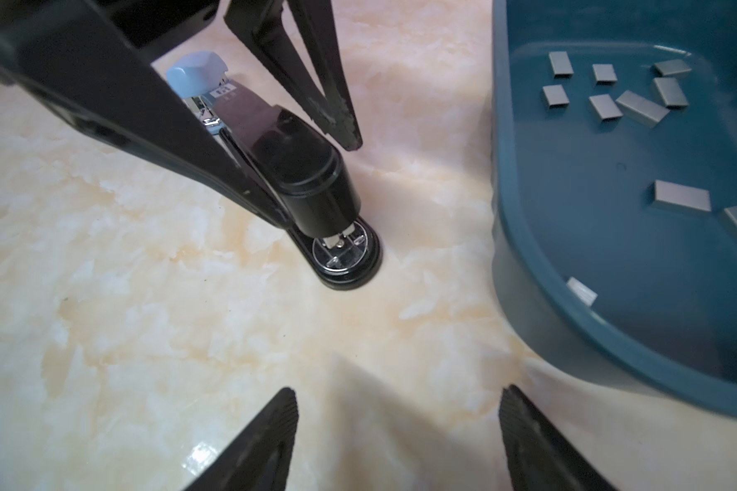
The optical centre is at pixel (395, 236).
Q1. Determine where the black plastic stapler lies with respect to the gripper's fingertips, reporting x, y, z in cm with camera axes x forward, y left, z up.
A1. (0.7, 3.3, 7.9)

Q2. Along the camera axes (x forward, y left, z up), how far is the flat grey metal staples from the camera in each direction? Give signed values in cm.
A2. (17.0, -15.0, 7.7)

